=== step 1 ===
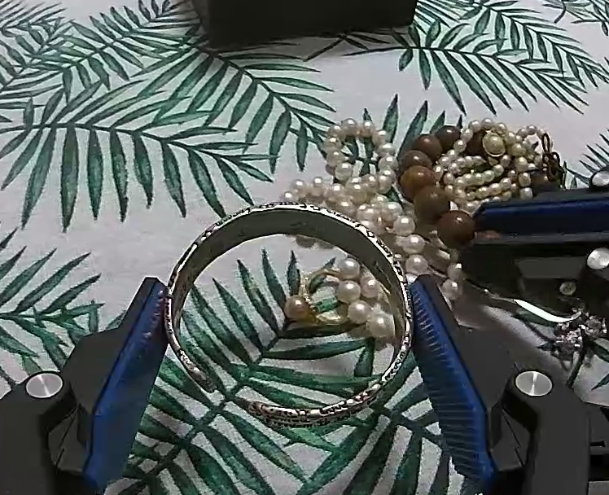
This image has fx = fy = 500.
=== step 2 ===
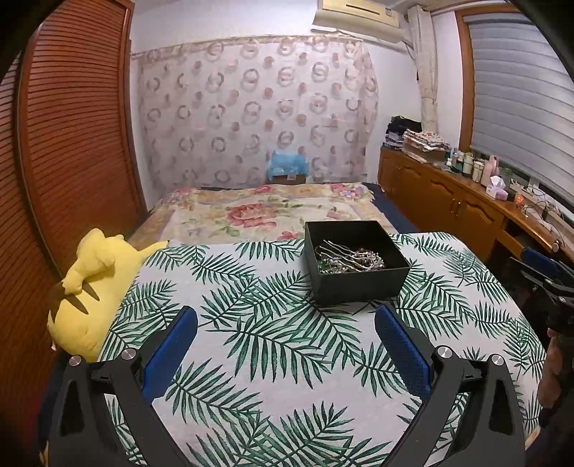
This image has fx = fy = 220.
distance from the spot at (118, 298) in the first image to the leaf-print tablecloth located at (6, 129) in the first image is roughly 4.4 in
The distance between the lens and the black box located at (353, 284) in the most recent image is 10.5 in.
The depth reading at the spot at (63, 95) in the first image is 8.7 in.
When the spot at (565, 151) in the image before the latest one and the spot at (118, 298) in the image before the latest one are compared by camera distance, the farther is the spot at (565, 151) in the image before the latest one.
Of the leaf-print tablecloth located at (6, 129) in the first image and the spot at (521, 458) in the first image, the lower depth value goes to the spot at (521, 458) in the first image.
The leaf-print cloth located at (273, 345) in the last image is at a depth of 9.4 in.
